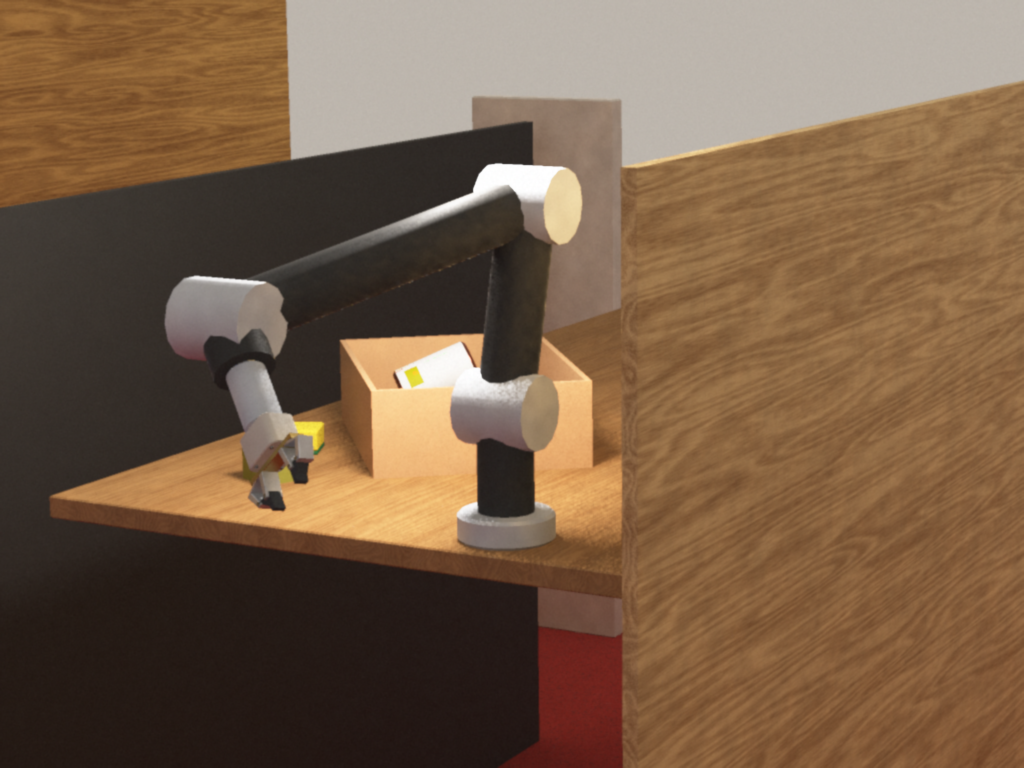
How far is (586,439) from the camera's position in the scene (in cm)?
319.6

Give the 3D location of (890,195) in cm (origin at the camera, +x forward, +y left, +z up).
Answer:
(327.5, -52.7, 26.2)

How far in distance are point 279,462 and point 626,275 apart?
0.441m

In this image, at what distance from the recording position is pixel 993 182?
367.5cm

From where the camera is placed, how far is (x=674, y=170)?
2655 millimetres

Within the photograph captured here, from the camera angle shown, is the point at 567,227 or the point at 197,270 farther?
the point at 197,270

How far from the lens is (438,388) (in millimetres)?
3146

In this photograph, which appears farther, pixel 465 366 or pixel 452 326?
pixel 452 326

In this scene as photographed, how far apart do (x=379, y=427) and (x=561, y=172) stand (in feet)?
1.747

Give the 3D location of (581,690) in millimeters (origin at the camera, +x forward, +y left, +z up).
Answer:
(5164, -153, -673)

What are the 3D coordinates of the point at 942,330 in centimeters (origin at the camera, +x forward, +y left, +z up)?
(351.9, -64.4, 8.0)

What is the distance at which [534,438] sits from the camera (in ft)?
9.115

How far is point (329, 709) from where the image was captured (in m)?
4.137

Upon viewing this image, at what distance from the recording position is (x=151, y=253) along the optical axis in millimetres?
3587

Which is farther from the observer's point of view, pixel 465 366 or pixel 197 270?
pixel 197 270

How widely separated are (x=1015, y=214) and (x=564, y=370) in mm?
905

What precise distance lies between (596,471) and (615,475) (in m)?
0.035

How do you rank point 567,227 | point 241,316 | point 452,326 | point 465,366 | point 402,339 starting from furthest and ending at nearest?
point 452,326
point 402,339
point 465,366
point 567,227
point 241,316

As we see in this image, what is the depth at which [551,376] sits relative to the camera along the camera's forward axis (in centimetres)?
342.6

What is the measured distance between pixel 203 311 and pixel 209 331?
23 millimetres

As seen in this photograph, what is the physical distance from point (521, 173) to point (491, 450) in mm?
330

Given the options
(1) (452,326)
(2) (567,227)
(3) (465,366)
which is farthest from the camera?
(1) (452,326)

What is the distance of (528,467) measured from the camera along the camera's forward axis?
280.2 cm
